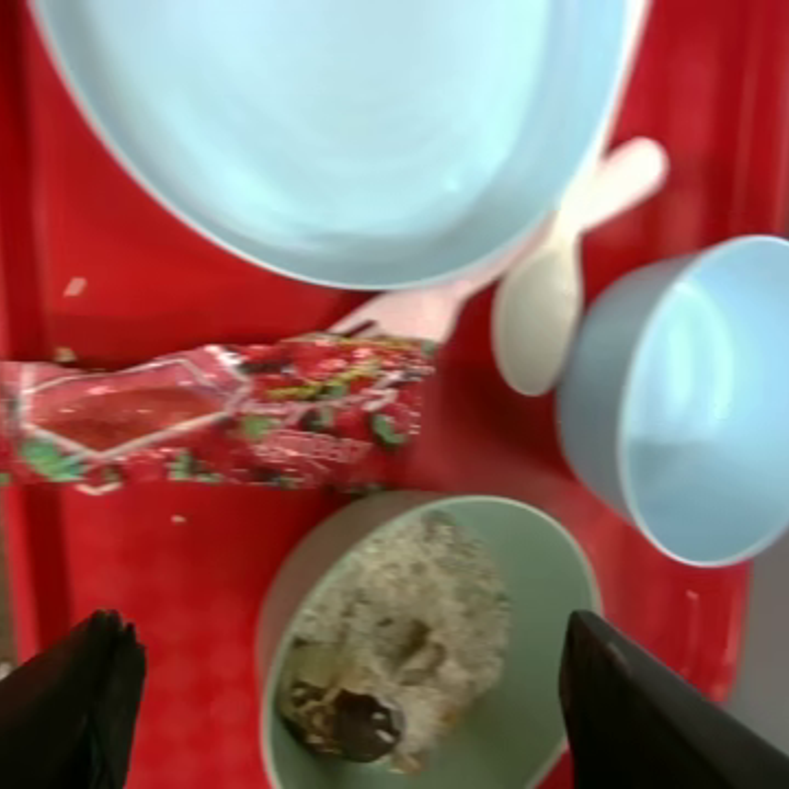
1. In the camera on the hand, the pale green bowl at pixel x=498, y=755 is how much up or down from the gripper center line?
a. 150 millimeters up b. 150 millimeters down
b. 150 millimeters down
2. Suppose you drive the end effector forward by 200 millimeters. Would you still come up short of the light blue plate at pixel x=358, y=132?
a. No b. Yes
a. No
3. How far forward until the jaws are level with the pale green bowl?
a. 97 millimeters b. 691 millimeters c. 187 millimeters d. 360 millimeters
a. 97 millimeters
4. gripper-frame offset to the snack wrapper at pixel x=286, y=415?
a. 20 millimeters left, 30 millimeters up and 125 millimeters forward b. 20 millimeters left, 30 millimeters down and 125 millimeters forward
b. 20 millimeters left, 30 millimeters down and 125 millimeters forward
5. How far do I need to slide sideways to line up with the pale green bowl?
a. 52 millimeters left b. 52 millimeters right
b. 52 millimeters right
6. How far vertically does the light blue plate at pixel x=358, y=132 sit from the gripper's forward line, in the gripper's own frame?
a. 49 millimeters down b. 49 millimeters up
b. 49 millimeters up
